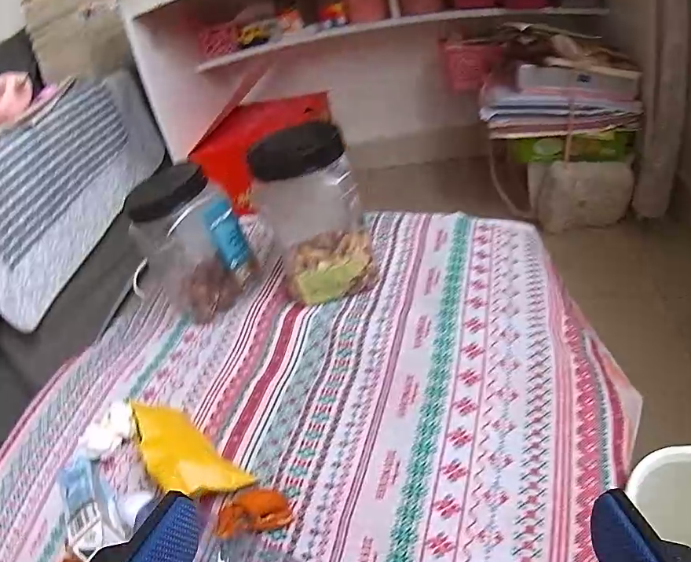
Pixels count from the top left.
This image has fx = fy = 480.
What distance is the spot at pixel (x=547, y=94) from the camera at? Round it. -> approx. 82 cm
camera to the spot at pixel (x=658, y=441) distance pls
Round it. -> approx. 53 cm
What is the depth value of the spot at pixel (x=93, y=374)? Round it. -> approx. 52 cm
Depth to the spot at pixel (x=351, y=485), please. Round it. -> approx. 32 cm
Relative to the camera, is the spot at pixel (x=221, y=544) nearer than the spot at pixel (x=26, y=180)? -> yes
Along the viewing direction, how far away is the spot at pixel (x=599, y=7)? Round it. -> approx. 86 cm
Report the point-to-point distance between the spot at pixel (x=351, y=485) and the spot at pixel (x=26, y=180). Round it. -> approx. 85 cm
